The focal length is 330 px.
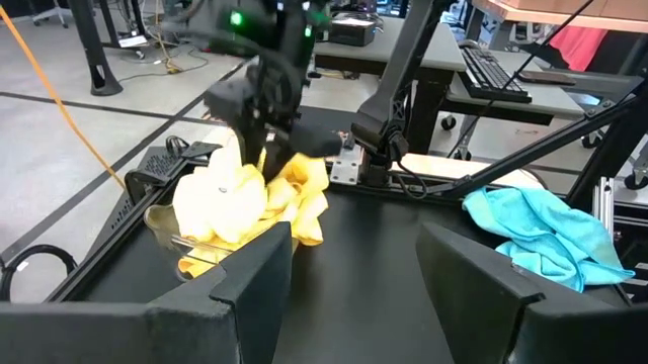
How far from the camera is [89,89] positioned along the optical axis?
2895mm

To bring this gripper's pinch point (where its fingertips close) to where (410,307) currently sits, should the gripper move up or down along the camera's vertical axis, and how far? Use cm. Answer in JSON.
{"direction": "down", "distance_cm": 14.2}

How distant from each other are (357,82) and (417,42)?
3.00m

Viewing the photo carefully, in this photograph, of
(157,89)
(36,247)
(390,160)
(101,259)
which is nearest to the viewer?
(101,259)

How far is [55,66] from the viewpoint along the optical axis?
129.02 inches

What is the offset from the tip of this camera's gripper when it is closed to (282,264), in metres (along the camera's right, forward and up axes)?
(-0.022, -0.021, -0.002)

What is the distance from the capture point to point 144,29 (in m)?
3.89

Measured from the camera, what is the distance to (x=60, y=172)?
192.9cm

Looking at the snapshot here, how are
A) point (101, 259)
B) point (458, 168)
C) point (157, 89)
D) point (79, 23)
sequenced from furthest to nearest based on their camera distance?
1. point (157, 89)
2. point (79, 23)
3. point (458, 168)
4. point (101, 259)

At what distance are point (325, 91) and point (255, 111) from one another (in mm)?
2883

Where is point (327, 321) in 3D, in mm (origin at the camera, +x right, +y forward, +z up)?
(1, 407, -169)

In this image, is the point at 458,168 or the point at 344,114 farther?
the point at 344,114

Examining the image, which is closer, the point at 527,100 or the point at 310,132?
the point at 310,132

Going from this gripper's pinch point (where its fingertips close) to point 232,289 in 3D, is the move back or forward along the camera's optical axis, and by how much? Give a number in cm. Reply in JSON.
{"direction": "back", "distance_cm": 4.6}

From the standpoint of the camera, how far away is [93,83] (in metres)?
2.83

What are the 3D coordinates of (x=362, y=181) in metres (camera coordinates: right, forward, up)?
(0.068, 0.617, 0.007)

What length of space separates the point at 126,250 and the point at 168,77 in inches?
128.11

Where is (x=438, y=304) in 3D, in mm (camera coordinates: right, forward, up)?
(31, 91, -33)

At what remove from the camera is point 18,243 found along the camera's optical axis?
58.58 inches

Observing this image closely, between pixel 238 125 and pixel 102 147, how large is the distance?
231.6cm

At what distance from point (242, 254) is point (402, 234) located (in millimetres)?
485

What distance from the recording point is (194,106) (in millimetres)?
2755

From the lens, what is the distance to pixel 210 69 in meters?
3.49

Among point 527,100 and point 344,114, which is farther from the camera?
point 344,114

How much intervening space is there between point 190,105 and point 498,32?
2.33 meters

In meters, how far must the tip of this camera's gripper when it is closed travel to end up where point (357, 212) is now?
0.47

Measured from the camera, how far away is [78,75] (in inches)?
123.22
